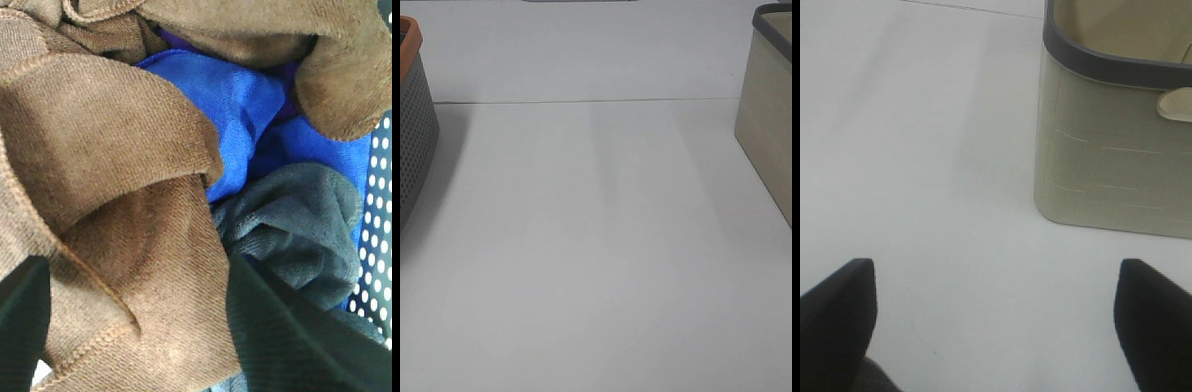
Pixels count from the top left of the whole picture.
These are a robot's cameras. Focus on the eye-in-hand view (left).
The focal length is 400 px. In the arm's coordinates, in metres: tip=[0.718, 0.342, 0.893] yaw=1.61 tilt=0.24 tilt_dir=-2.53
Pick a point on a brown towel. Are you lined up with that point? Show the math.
Brown towel: pixel (99, 205)
Going straight down, the gripper lands at: (147, 245)
Error right in the image ~ -0.016 m
Error up in the image ~ 0.018 m
Image right, in the arm's axes = (cos(yaw), sin(yaw)) = (cos(1.61), sin(1.61)) = (-0.039, 0.999)
Image up, in the arm's axes = (-sin(yaw), cos(yaw)) = (-0.999, -0.039)
Move = error right * image right + error up * image up = -0.016 * (-0.039, 0.999) + 0.018 * (-0.999, -0.039) = (-0.017, -0.017) m
Goal = tip + move = (0.718, 0.342) + (-0.017, -0.017) = (0.701, 0.325) m
Distance to move = sqrt((-0.017)**2 + (-0.017)**2) = 0.024 m
Lined up (within 0.02 m)? 0.024 >= 0.02, so no
